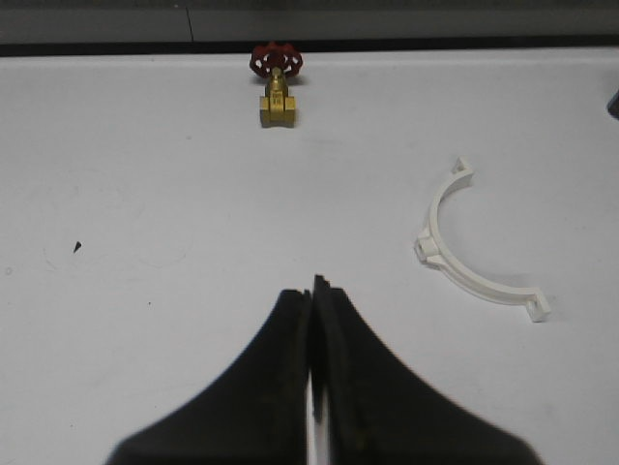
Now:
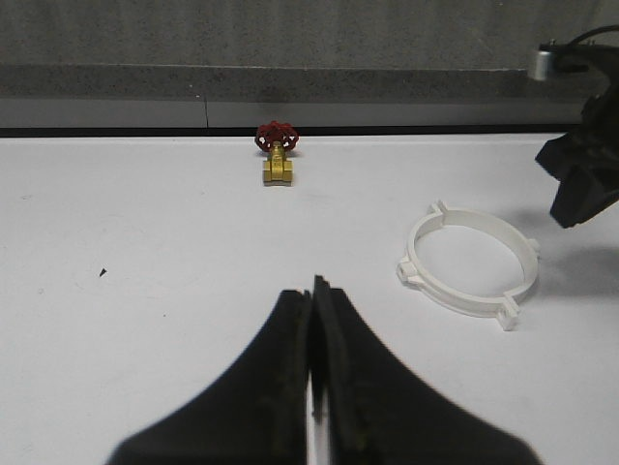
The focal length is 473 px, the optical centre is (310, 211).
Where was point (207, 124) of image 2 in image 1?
[192, 37]
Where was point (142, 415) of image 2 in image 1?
[130, 427]
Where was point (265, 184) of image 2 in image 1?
[263, 125]
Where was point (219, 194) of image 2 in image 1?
[208, 138]
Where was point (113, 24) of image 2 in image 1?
out of view
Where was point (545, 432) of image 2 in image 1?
[567, 448]
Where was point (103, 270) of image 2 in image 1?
[78, 244]
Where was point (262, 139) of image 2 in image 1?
[259, 63]
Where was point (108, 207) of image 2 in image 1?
[79, 157]
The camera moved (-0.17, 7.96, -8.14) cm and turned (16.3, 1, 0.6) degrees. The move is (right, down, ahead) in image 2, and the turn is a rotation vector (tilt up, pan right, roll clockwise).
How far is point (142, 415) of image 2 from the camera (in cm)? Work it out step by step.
In image 1: (130, 427)
Lens distortion: small
Without the rotation = (130, 427) rotated by (-16.3, -1, -0.6) degrees = (86, 625)
Disparity in y = 625 - 415 = 210 px
Pixels from centre = 625 - 211 = 414 px
Depth = (focal length * move down - pixels from centre * move ahead) / disparity = (473 * 7.96 - 414 * (-8.14)) / 210 = (3765.08 - (-3369.96)) / 210 = 7135.04 / 210 = 34.0 cm
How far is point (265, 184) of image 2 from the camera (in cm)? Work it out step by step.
In image 1: (263, 125)
Lens distortion: small
Without the rotation = (263, 125) rotated by (-16.3, -1, -0.6) degrees = (255, 261)
Disparity in y = 261 - 184 = 77 px
Pixels from centre = 261 - 211 = 50 px
Depth = (focal length * move down - pixels from centre * move ahead) / disparity = (473 * 7.96 - 50 * (-8.14)) / 77 = (3765.08 - (-407)) / 77 = 4172.08 / 77 = 54.2 cm
